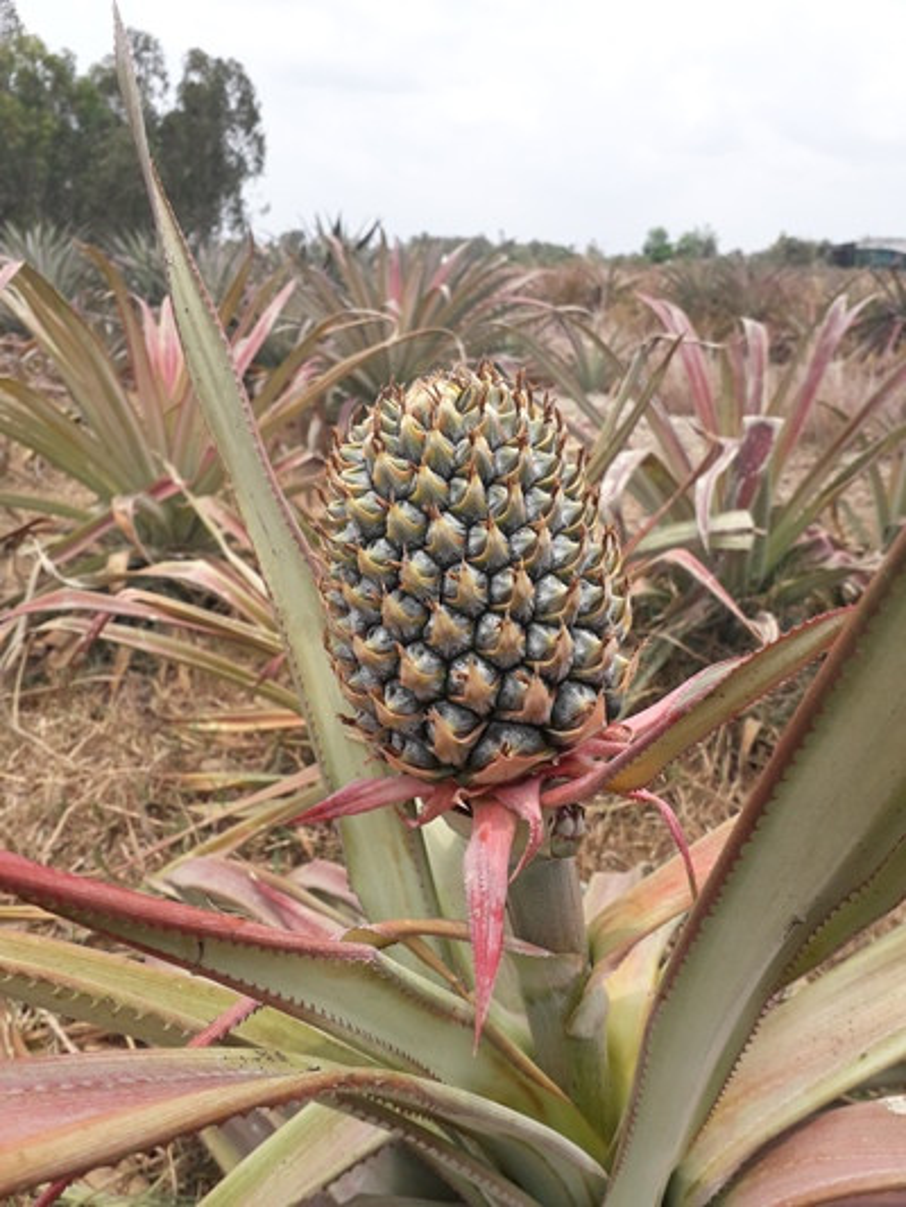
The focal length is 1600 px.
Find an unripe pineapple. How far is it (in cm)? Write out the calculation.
Pixel: (469, 578)
Endpoints: (442, 374), (492, 782)
Apparent size = √((492 − 442)² + (782 − 374)²) = 411 px
Real size ≈ 15.9 cm
Depth = focal length × real size / apparent size = 1600 × 15.9 / 411 = 61.9 cm
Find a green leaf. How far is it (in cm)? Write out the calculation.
Pixel: (279, 558)
Endpoints: (116, 14), (402, 911)
Apparent size = √((402 − 116)² + (911 − 14)²) = 941 px
Real size ≈ 41.7 cm
Depth = focal length × real size / apparent size = 1600 × 41.7 / 941 = 70.9 cm
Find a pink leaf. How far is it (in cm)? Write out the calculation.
Pixel: (488, 895)
Endpoints: (476, 1047), (492, 800)
Apparent size = √((492 − 476)² + (1047 − 800)²) = 248 px
Real size ≈ 9.0 cm
Depth = focal length × real size / apparent size = 1600 × 9.0 / 248 = 58.1 cm
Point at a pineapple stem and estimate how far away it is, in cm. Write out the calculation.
Pixel: (560, 981)
Endpoints: (537, 857), (590, 1119)
Apparent size = √((590 − 537)² + (1119 − 857)²) = 267 px
Real size ≈ 11.2 cm
Depth = focal length × real size / apparent size = 1600 × 11.2 / 267 = 67.1 cm
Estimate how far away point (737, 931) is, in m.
0.56
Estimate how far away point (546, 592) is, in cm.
62.0
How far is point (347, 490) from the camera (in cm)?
63.2
